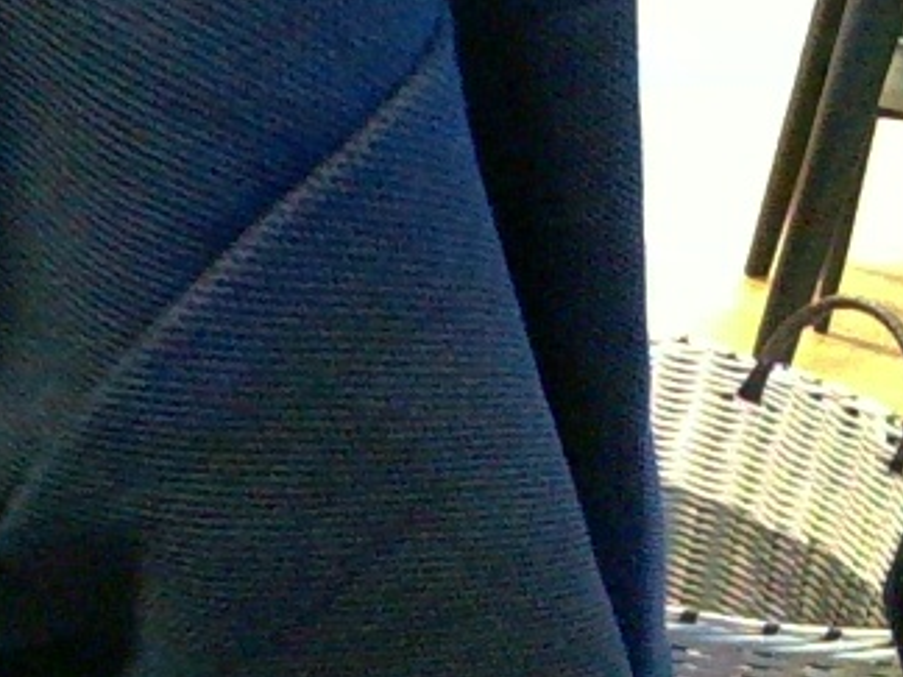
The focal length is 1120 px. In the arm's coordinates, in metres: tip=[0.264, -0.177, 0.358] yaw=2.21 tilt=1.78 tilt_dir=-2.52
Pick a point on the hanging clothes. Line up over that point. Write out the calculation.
Hanging clothes: pixel (129, 221)
Going straight down, the gripper lands at: (432, 548)
Gap right in the image ≈ -0.021 m
Gap up in the image ≈ -0.012 m (measured in the arm's xy plane; from this camera angle, the point appears above the landing spot)
Image right, in the arm's axes = (cos(yaw), sin(yaw)) = (cos(2.21), sin(2.21)) = (-0.597, 0.803)
Image up, in the arm's axes = (-sin(yaw), cos(yaw)) = (-0.803, -0.597)
Move = gap right * image right + gap up * image up = -0.021 * (-0.597, 0.803) + (-0.012) * (-0.803, -0.597) = (0.022, -0.010) m
Target = tip + move = (0.264, -0.177) + (0.022, -0.010) = (0.286, -0.187) m
Distance to move = sqrt(0.022^2 + (-0.010)^2) = 0.024 m
Lined up already (within 0.02 m)? 0.024 >= 0.02, so no
